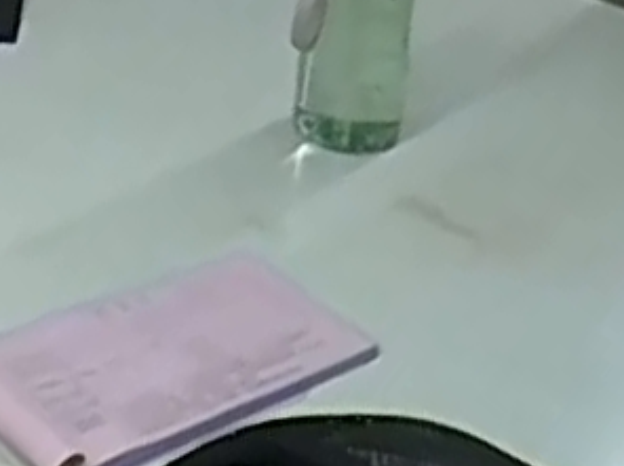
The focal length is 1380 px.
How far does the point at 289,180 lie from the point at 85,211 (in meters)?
0.13

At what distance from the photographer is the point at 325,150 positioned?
34.51 inches

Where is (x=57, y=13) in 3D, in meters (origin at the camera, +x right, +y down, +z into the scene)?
(-0.183, -0.158, 0.986)

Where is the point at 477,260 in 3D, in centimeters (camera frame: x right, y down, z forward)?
(9.4, 1.5, 78.7)

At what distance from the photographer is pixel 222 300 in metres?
0.70

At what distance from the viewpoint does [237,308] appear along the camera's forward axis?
27.49 inches

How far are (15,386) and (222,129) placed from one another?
0.29 metres

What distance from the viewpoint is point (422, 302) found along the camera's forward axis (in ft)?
2.54

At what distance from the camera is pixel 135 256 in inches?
32.97

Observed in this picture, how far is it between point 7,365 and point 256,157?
27.6cm

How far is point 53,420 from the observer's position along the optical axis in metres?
0.62

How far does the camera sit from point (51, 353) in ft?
2.15

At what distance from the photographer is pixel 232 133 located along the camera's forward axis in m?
0.87

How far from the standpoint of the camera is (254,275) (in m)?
0.71

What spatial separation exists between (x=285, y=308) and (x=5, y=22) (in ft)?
1.29

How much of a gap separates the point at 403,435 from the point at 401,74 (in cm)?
35.2

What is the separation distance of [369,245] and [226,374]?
0.508 ft

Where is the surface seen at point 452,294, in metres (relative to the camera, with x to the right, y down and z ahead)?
(0.077, 0.033, 0.764)
